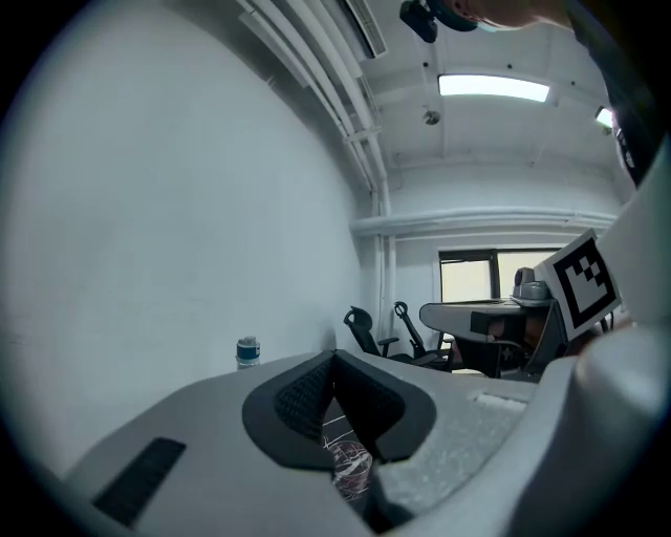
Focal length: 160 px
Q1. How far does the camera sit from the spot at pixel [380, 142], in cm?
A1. ~183.8cm

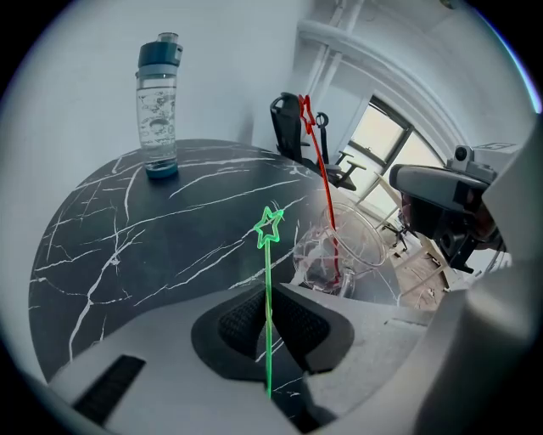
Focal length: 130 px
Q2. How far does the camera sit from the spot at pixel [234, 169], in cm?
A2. ~30.6cm

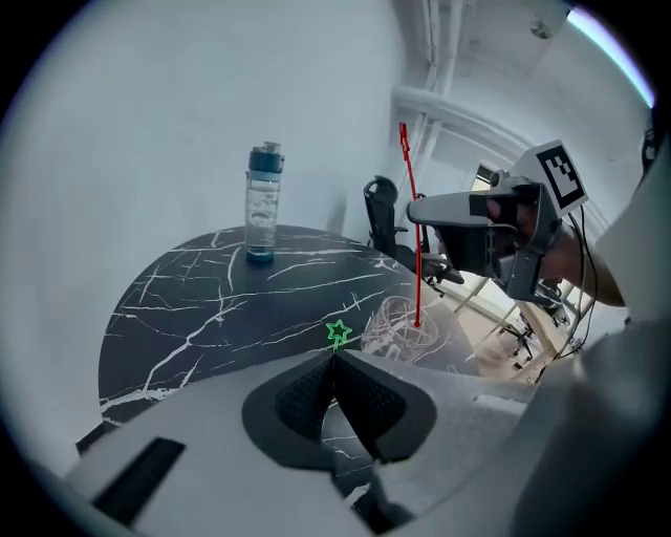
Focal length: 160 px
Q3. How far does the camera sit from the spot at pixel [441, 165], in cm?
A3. ~150.5cm

